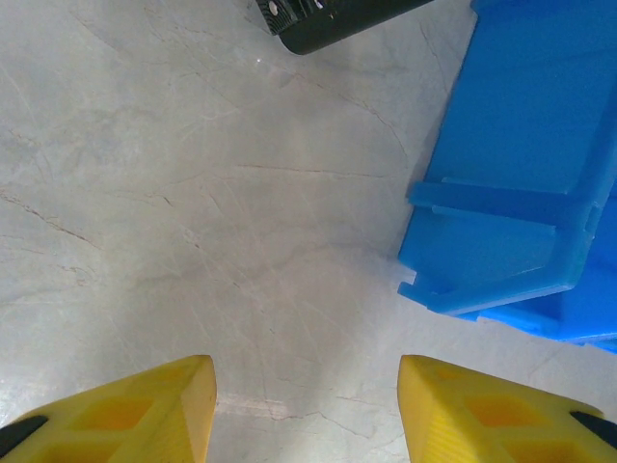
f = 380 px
**nearer the camera? the spot at pixel 254,146 or the spot at pixel 456,120
1. the spot at pixel 254,146
2. the spot at pixel 456,120**
1.

**Estimate, in the real 3D scene, the distance from the spot at pixel 456,120 to the spot at pixel 461,282.
1. 4.3 cm
2. 11.0 cm
3. 6.9 cm**
2.

**Find the distance between the spot at pixel 197,172 and the camera.
1. 18.9 cm
2. 10.6 cm
3. 5.9 cm**
1.

**depth check: the spot at pixel 294,375 vs the spot at pixel 254,65, which is farther
1. the spot at pixel 294,375
2. the spot at pixel 254,65**
1.

**Quick one: depth of the spot at pixel 170,325?
1. 11.7 cm
2. 33.2 cm
3. 19.7 cm
4. 55.8 cm**
3.

